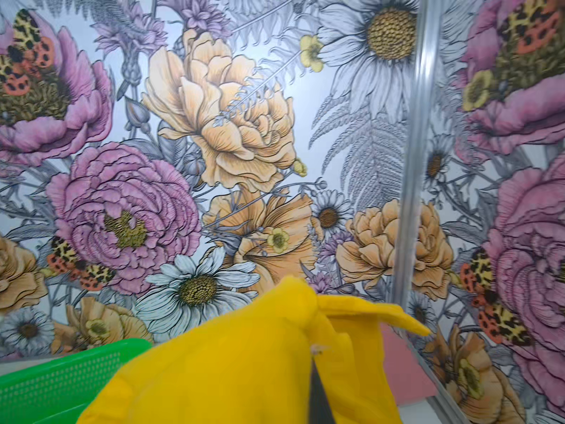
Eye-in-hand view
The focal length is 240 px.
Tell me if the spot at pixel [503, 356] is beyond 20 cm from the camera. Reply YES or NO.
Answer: YES
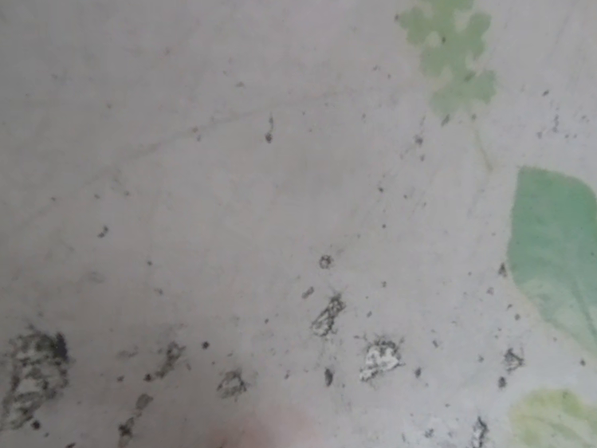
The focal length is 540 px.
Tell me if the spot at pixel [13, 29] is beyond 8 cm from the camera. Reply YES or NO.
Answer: YES
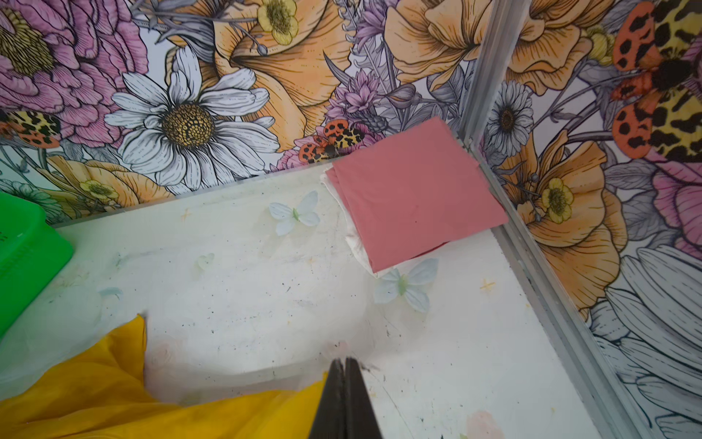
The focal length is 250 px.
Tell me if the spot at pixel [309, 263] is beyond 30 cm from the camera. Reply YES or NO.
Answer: YES
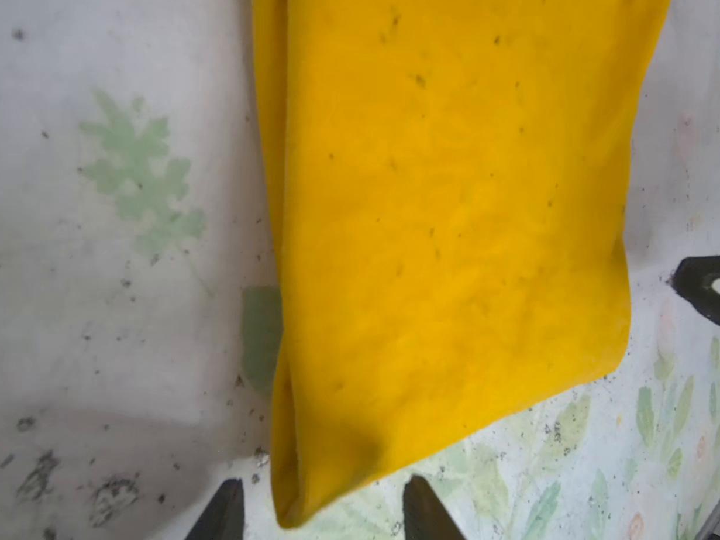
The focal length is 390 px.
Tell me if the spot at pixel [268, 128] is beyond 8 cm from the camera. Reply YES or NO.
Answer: YES
